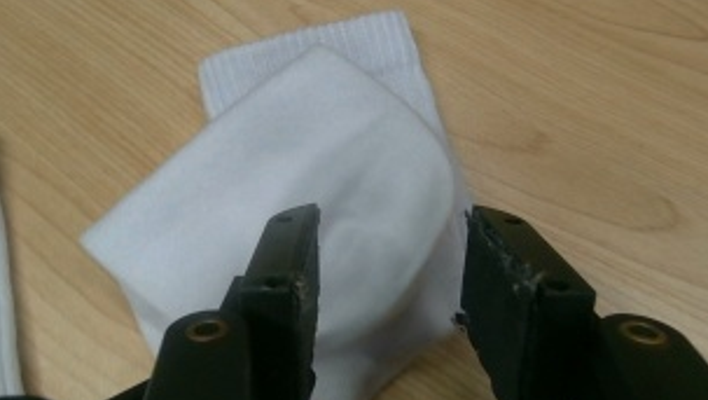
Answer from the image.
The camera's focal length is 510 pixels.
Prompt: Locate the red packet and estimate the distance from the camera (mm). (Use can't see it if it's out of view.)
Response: can't see it

Prompt: How far would I have to move to get from the folded sock at column 339, row 143 to the surface at column 246, row 64 in a straight line? (Use can't see it if it's out of view.)
Response: 67 mm

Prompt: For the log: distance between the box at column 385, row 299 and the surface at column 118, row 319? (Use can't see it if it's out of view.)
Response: can't see it

